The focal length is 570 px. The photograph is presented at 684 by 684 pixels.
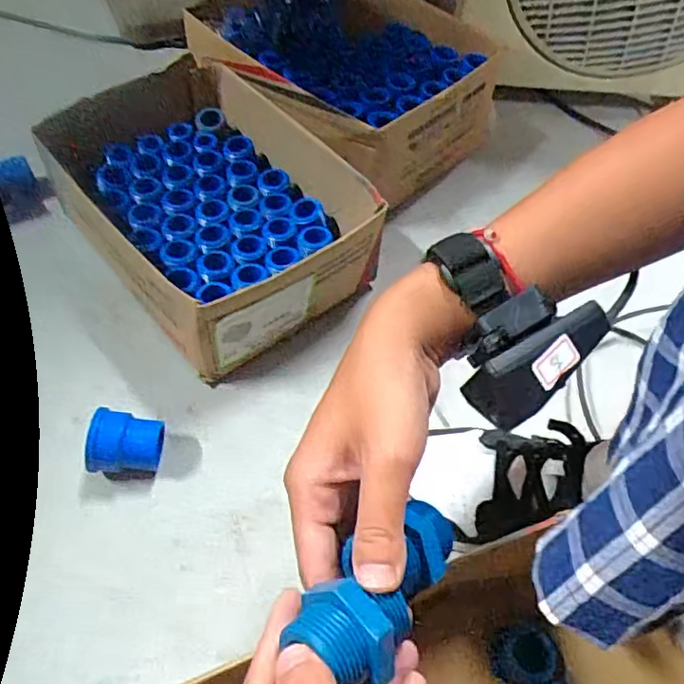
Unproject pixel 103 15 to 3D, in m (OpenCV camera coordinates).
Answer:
(-0.320, -0.438, 0.771)

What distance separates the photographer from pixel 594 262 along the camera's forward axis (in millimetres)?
297

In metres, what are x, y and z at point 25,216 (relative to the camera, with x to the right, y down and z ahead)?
(-0.319, -0.127, 0.579)

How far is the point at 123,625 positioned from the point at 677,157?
1.427 ft

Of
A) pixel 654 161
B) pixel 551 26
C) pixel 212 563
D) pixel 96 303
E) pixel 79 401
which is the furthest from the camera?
pixel 551 26

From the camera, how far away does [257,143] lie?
62.0 centimetres

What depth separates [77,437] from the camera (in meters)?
0.468

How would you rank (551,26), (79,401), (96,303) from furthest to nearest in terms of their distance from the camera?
1. (551,26)
2. (96,303)
3. (79,401)

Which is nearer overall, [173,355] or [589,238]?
[589,238]

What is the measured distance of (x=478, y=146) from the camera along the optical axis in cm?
67.8

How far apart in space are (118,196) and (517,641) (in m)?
0.494

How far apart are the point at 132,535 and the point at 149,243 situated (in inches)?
9.76

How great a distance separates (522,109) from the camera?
0.755 m

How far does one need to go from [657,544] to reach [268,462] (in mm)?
316

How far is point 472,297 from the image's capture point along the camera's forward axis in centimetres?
26.7

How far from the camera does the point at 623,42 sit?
671 millimetres

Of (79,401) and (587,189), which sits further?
(79,401)

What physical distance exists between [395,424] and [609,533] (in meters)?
0.088

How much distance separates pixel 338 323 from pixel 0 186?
0.371 meters

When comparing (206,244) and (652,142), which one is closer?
(652,142)

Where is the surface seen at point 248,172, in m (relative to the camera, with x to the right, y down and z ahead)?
(-0.094, -0.170, 0.576)

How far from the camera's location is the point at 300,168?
581 mm

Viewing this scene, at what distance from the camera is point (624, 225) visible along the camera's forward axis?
29.0cm
